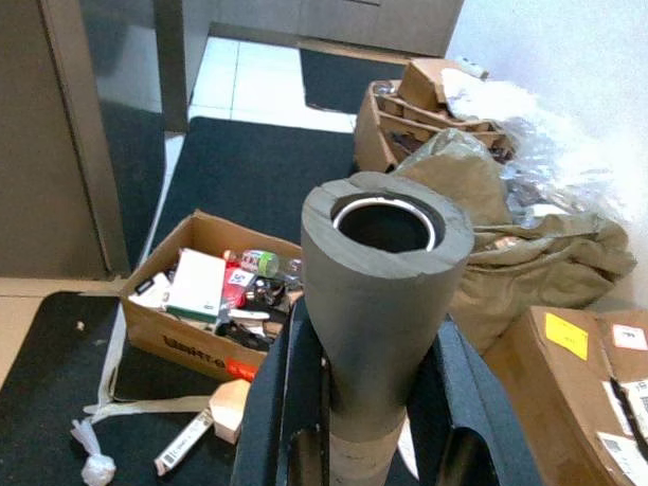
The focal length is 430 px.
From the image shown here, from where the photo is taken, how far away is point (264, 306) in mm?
1023

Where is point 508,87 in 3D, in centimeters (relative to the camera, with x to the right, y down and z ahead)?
(56.3, -47.3, 126.8)

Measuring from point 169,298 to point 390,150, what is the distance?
30.90 inches

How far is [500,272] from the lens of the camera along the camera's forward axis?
876mm

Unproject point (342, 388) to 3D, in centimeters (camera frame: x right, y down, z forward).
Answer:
(0.4, 2.8, 8.0)

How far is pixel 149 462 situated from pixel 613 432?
857 mm

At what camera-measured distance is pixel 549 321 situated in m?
0.829

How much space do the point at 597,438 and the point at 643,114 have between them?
2.338 feet

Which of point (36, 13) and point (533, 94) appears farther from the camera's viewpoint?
point (533, 94)

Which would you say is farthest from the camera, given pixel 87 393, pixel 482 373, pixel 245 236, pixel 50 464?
pixel 245 236

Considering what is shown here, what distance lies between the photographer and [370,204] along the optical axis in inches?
3.21

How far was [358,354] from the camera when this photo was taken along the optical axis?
0.072m

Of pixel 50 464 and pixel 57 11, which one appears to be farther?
pixel 50 464

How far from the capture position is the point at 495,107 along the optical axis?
3.816 ft

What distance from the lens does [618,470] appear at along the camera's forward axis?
66.3 centimetres

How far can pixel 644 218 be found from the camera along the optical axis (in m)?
0.923

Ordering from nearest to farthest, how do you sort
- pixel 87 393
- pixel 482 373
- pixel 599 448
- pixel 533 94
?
pixel 482 373
pixel 599 448
pixel 87 393
pixel 533 94

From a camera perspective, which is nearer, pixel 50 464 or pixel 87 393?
pixel 50 464

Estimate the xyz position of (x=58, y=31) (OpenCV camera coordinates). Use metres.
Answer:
(-0.449, -0.359, 0.708)

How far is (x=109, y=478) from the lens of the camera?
76.7 centimetres

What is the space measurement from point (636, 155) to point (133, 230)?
1.228 meters

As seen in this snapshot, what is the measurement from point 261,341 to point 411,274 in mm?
911

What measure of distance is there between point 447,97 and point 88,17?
0.894 m
